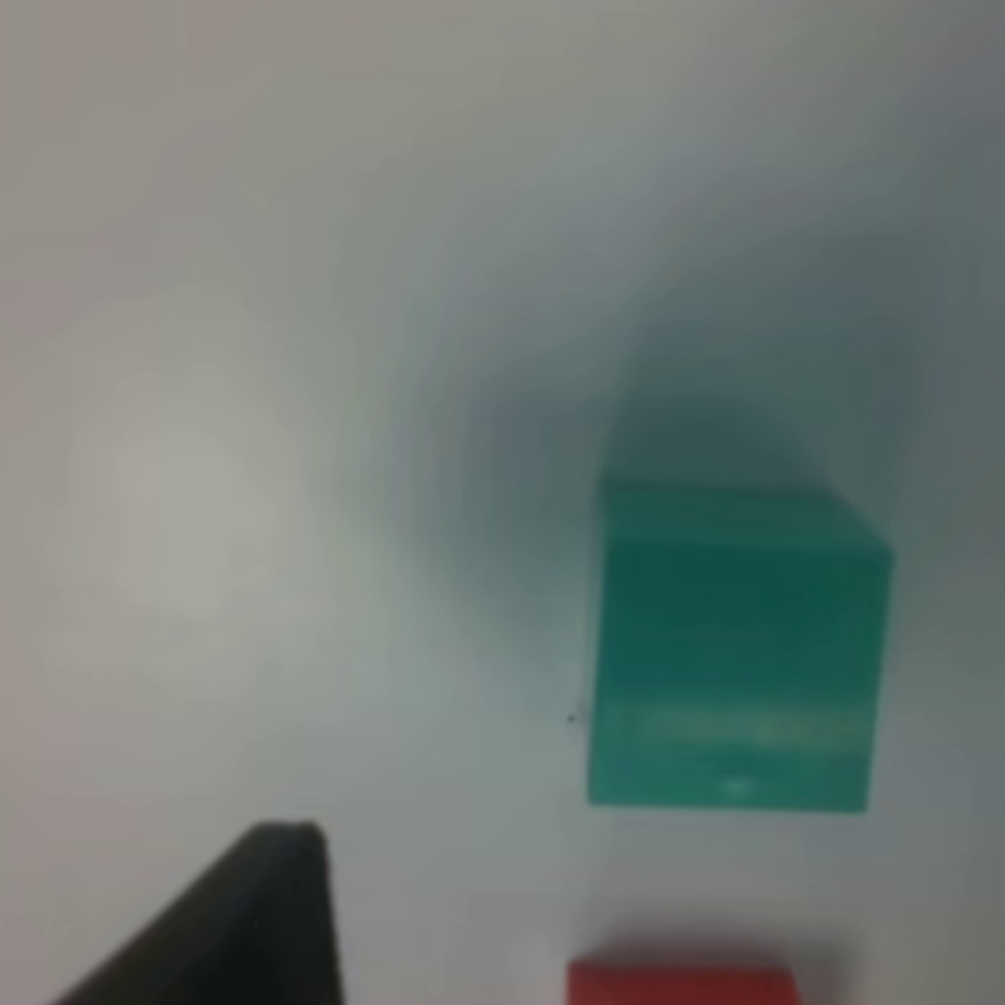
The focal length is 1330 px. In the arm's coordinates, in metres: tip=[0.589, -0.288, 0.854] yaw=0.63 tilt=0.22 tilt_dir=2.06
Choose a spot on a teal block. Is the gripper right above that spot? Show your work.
Teal block: pixel (743, 610)
Spot straight below the gripper: (623, 668)
Offset right in the image ≈ 0.017 m
Offset up in the image ≈ 0.008 m
Image right, in the arm's axes = (cos(yaw), sin(yaw)) = (cos(0.63), sin(0.63)) = (0.808, 0.589)
Image up, in the arm's axes = (-sin(yaw), cos(yaw)) = (-0.589, 0.808)
Move = offset right × image right + offset up × image up = 0.017 × (0.808, 0.589) + 0.008 × (-0.589, 0.808) = (0.009, 0.016) m
Target = tip + move = (0.589, -0.288) + (0.009, 0.016) = (0.598, -0.272) m
Length of the move = √(0.009² + 0.016²) = 0.018 m
Lined up (within 0.02 m)? 0.018 < 0.02, so yes
